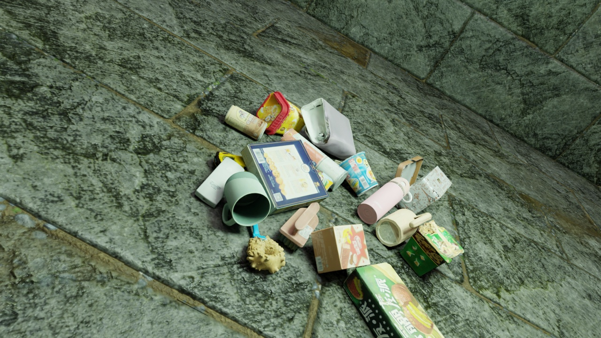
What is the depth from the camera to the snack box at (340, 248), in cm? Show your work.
Edges: (314, 253), (366, 243)
Actual span across the line of sight ≈ 11.8 cm
Apparent span = √((366 - 314)² + (253 - 243)²) = 53 px
Focal length ≈ 430 px
Distance = focal length × actual span / apparent span = 430 × 11.8 / 53 = 95.7 cm
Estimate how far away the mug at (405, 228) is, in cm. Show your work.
Edges: (380, 242), (430, 213)
Actual span across the line of sight ≈ 15.6 cm
Apparent span = √((430 - 380)² + (242 - 213)²) = 58 px
Distance = focal length × actual span / apparent span = 430 × 15.6 / 58 = 115.7 cm
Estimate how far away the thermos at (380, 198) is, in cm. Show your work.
Edges: (360, 218), (408, 180)
Actual span across the line of sight ≈ 17.6 cm
Apparent span = √((408 - 360)² + (218 - 180)²) = 61 px
Distance = focal length × actual span / apparent span = 430 × 17.6 / 61 = 124.1 cm
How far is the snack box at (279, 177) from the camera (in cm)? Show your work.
Edges: (268, 142), (300, 208)
Actual span across the line of sight ≈ 18.4 cm
Apparent span = √((300 - 268)² + (208 - 142)²) = 73 px
Distance = focal length × actual span / apparent span = 430 × 18.4 / 73 = 108.4 cm
